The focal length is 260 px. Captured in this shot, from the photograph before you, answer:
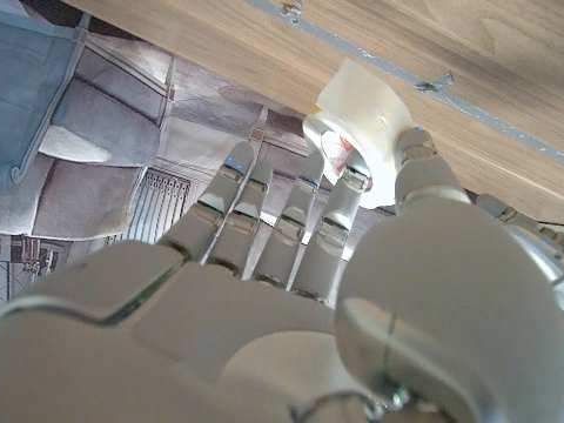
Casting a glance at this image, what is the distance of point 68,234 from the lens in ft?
1.857

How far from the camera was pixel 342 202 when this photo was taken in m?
0.131

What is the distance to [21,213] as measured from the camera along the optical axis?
53.6cm

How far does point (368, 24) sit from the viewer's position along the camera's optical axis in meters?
0.239

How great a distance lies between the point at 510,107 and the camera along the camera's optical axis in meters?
0.262

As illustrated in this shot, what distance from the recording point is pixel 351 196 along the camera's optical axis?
0.133 m

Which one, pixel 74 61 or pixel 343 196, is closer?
pixel 343 196

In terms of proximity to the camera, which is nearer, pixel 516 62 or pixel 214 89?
pixel 516 62

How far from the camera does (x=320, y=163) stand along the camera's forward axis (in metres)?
0.150

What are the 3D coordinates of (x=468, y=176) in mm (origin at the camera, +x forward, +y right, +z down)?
(502, 372, -63)

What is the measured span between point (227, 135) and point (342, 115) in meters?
0.456

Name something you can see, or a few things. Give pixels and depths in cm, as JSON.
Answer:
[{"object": "roll", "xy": [360, 108], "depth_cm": 11.8}]

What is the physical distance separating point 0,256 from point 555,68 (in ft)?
2.872

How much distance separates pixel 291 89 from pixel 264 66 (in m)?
0.062

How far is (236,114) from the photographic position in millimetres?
550

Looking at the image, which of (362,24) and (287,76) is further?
(287,76)

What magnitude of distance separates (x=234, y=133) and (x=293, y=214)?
44.6 cm

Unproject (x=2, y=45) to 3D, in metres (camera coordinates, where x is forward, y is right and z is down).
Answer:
(0.524, -0.514, -0.283)
